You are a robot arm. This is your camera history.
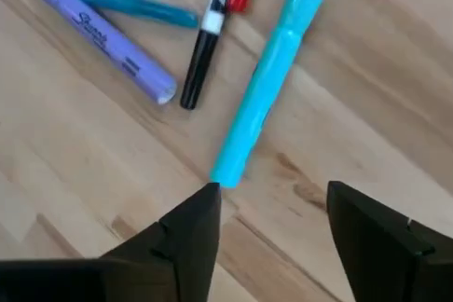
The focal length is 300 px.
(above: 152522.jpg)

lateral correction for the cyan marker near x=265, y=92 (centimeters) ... 0.2 left
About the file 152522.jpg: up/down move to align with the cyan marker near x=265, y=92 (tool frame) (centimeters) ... 2.4 up
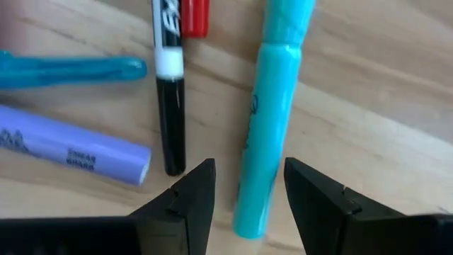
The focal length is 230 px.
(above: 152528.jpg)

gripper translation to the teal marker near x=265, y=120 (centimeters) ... 0.4 right, then 2.5 up, then 0.4 back
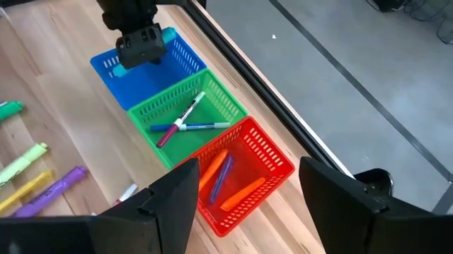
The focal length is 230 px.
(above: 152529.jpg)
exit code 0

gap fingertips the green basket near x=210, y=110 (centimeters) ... 32.1
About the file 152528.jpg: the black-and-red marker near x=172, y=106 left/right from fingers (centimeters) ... 3.6 left
